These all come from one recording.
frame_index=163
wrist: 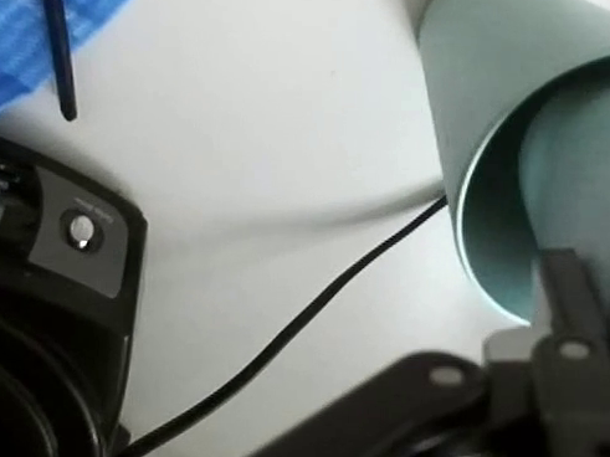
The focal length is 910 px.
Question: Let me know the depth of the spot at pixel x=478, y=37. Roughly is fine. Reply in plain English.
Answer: 258 mm, roughly.

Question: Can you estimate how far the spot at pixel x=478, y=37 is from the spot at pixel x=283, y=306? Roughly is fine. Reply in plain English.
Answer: Just about 191 mm.

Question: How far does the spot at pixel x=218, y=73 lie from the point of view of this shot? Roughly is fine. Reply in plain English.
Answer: 354 mm or so.

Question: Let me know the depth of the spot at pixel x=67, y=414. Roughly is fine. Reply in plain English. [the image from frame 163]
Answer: Depth: 382 mm.

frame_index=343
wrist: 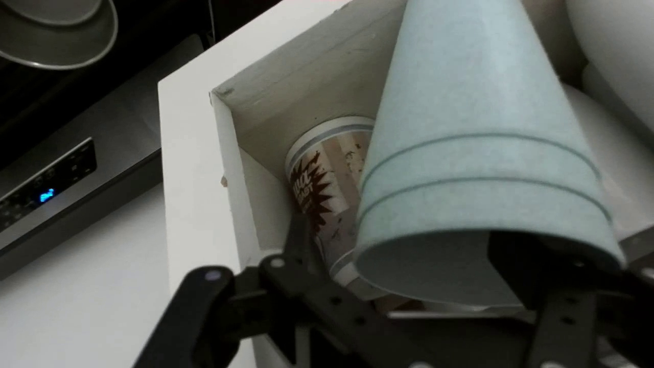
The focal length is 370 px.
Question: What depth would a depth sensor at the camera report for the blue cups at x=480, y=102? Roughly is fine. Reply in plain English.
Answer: It's 129 mm away.

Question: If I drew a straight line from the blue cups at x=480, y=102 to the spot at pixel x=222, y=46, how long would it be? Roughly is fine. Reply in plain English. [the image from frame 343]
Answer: I'd say 172 mm.

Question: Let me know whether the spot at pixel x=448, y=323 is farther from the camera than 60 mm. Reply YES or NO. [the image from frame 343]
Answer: YES

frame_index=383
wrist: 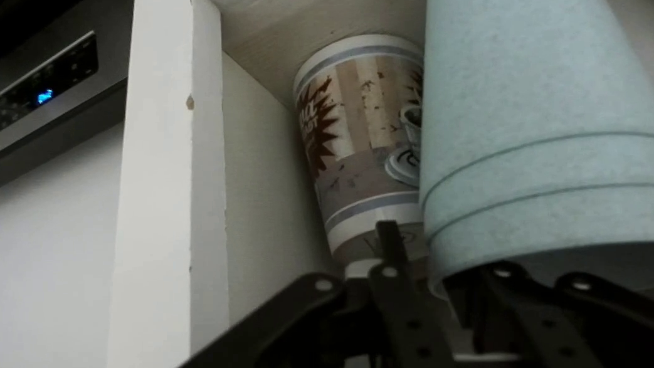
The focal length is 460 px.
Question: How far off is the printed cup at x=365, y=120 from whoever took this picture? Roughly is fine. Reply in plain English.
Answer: It's roughly 244 mm from the lens.

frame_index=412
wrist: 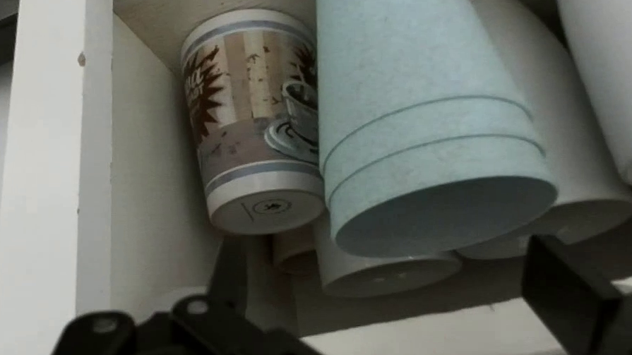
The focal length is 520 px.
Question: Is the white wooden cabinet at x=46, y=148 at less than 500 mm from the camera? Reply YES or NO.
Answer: YES

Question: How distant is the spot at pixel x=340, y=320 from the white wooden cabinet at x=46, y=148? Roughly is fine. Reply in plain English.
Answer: They're about 309 mm apart.

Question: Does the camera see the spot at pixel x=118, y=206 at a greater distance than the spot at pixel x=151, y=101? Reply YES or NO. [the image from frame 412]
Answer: NO

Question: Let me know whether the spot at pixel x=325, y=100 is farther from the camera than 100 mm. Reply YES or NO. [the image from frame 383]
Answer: YES

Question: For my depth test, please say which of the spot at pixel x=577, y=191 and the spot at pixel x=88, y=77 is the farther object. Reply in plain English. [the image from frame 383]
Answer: That would be the spot at pixel x=88, y=77.

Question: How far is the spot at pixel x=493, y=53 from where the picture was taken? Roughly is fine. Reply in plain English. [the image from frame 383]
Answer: The spot at pixel x=493, y=53 sits about 156 mm away.

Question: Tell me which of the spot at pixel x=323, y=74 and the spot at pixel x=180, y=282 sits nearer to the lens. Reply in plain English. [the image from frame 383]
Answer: The spot at pixel x=180, y=282 is the nearer one.

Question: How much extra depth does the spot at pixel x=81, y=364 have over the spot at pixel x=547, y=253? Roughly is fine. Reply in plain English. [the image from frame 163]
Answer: 211 mm behind.

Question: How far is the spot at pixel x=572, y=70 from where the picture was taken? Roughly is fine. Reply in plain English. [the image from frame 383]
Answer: About 140 mm.

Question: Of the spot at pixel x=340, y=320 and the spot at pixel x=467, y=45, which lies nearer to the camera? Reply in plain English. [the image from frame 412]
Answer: The spot at pixel x=467, y=45 is in front.

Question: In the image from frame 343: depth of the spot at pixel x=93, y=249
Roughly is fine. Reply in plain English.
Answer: Close to 717 mm.

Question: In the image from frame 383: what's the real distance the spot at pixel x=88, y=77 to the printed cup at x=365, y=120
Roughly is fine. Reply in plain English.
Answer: The distance is about 560 mm.

